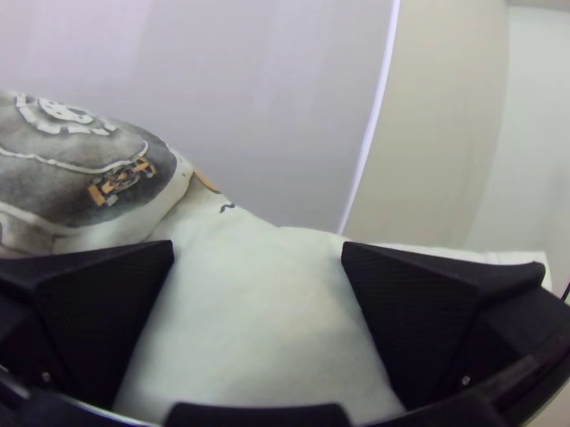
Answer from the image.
> The spot at pixel 398,23 or the spot at pixel 417,157: which one is nearer the camera?
the spot at pixel 398,23
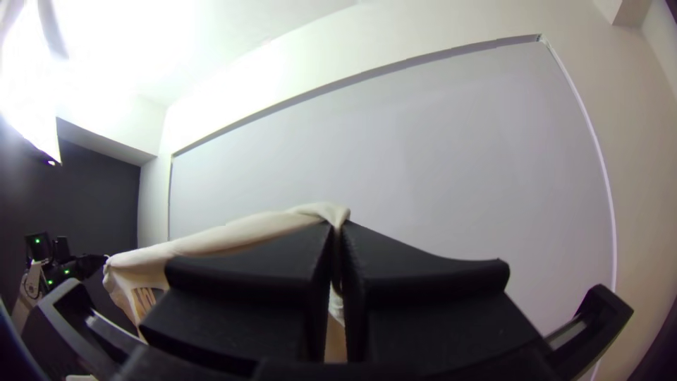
> The spot at pixel 465,151 or the spot at pixel 194,202: which one is nearer the camera?
the spot at pixel 465,151
